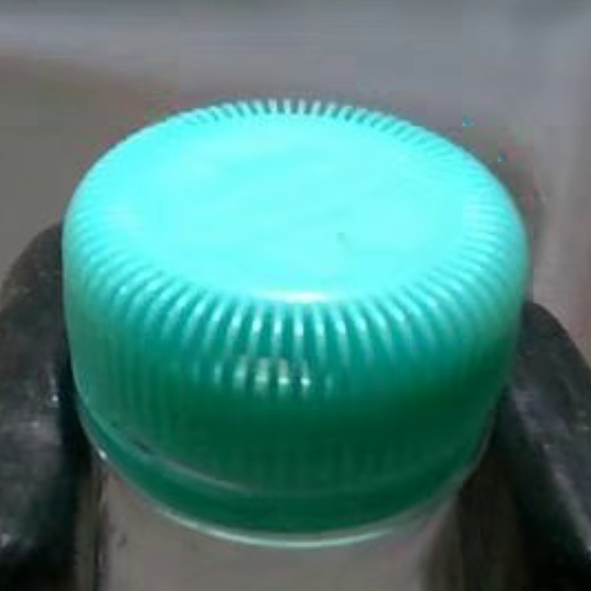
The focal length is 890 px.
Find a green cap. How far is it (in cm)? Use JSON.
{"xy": [295, 275], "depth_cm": 5.8}
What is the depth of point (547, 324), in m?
0.070
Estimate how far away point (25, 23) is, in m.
0.330
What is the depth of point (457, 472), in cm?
6.4
